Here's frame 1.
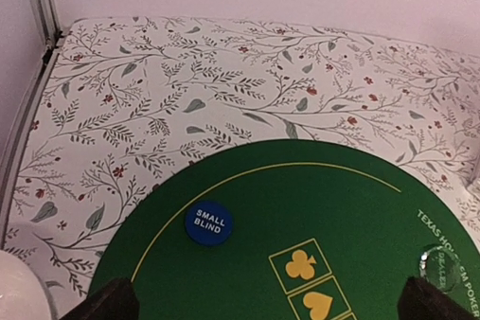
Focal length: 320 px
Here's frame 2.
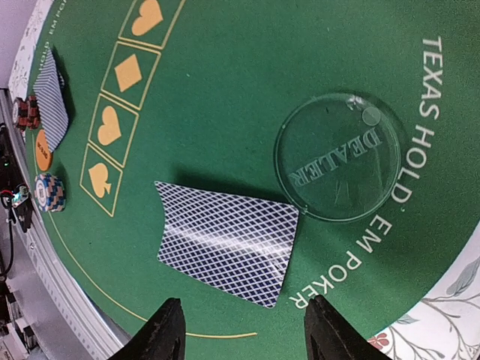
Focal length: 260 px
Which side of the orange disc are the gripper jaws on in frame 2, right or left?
right
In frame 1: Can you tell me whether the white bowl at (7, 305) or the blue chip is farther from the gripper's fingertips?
white bowl
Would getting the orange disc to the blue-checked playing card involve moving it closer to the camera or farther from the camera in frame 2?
closer
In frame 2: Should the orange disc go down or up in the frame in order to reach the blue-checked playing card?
down
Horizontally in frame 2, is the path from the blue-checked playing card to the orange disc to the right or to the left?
left
